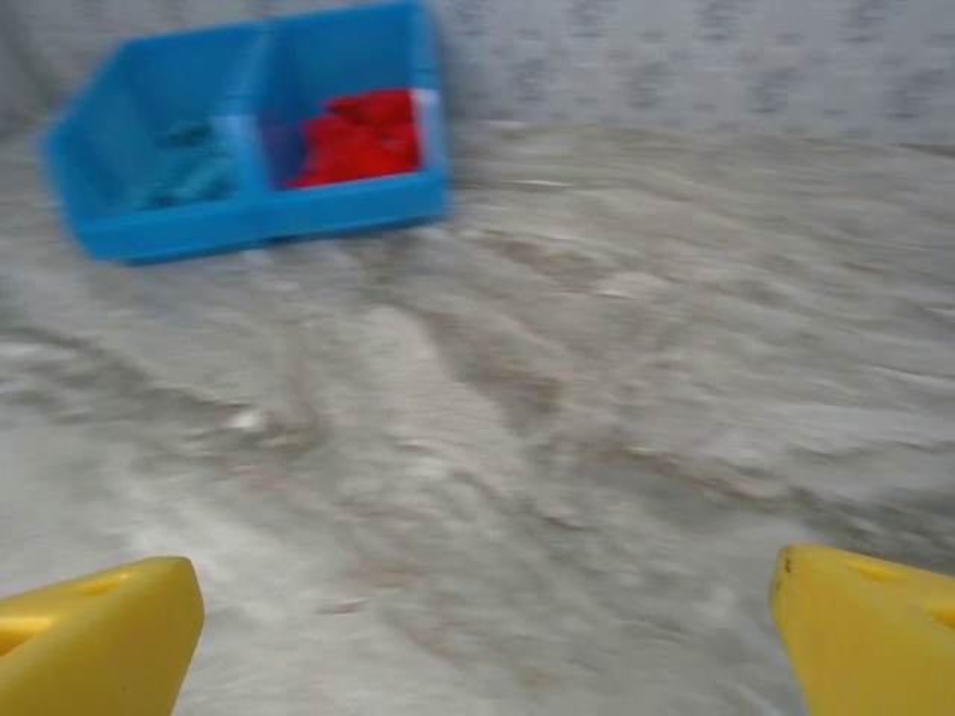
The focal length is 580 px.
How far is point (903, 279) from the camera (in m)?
0.41
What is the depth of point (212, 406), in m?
0.40
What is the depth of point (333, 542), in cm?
32.5
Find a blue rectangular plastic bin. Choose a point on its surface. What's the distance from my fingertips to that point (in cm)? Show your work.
Where the fingertips would meet: pixel (486, 579), depth ~ 9.3 cm
Blue rectangular plastic bin: pixel (246, 81), depth ~ 47.3 cm
Ahead = object depth - fingertip depth = 47.3 - 9.3 = 38.0 cm
Right of the fingertips ~ -19.2 cm
Down from the fingertips ~ -26.3 cm
Distance = sqrt(ahead**2 + right**2 + down**2) = sqrt(38.0**2 + (-19.2)**2 + (-26.3)**2) = 50.0 cm
